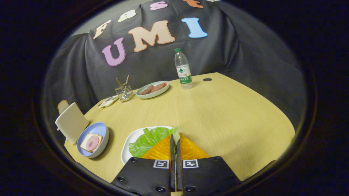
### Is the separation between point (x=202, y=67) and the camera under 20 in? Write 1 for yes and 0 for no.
0

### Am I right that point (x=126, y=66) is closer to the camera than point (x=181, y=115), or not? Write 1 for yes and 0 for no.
0

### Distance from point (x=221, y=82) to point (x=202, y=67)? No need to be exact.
12 in.

